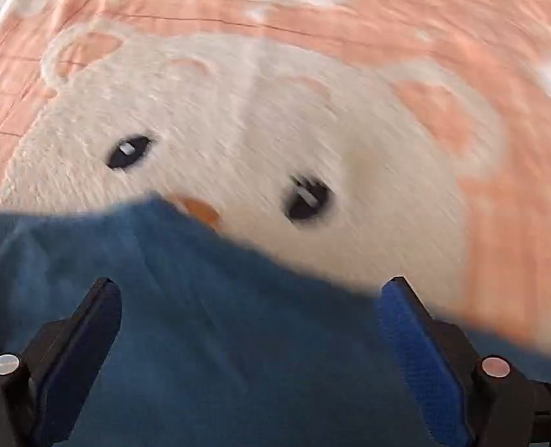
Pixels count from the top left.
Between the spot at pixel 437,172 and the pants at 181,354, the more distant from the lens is the spot at pixel 437,172.
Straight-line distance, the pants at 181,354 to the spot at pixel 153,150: 13.2 cm.
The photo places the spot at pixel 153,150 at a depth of 23.9 cm.
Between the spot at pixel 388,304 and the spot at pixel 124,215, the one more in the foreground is the spot at pixel 388,304.
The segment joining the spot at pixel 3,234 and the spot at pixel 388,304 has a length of 20.1 cm.
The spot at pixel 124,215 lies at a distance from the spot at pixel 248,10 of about 22.2 cm.
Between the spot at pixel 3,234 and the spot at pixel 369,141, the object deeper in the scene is the spot at pixel 369,141.
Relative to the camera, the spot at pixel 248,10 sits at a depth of 31.1 cm.
